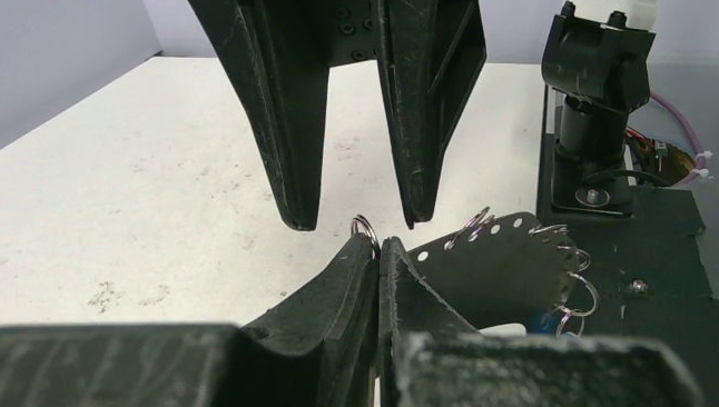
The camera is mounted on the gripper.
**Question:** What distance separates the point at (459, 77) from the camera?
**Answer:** 6.9 in

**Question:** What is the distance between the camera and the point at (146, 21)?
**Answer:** 36.6 in

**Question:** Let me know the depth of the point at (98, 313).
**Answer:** 16.4 in

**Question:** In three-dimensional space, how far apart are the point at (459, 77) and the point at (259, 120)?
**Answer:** 2.9 in

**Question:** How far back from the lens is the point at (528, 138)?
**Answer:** 21.3 in

